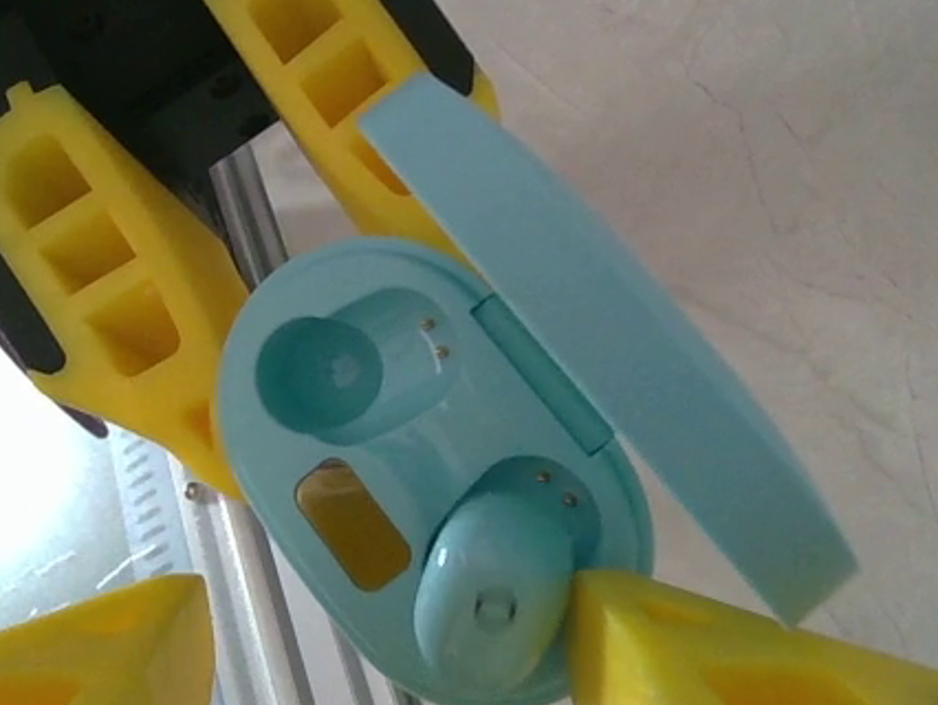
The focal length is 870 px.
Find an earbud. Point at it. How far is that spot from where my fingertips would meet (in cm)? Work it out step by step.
Where the fingertips would meet: at (388, 618), depth ~ 9.3 cm
Earbud: at (496, 584), depth ~ 8.6 cm
Forward = object depth - fingertip depth = 8.6 - 9.3 = -0.7 cm
Right of the fingertips ~ 1.1 cm
Down from the fingertips ~ -0.6 cm
Distance = sqrt(forward**2 + right**2 + down**2) = sqrt((-0.7)**2 + 1.1**2 + (-0.6)**2) = 1.4 cm
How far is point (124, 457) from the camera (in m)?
0.51
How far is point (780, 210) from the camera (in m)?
0.36
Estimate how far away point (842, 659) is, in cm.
6.9
